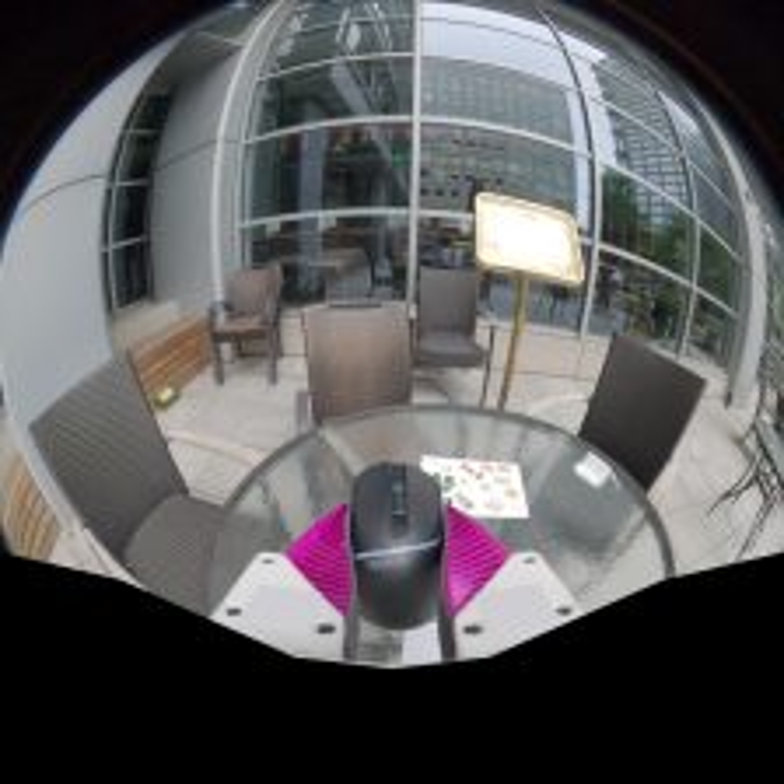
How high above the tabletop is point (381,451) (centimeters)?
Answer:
0.0 cm
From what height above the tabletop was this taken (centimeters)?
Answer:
44.4 cm
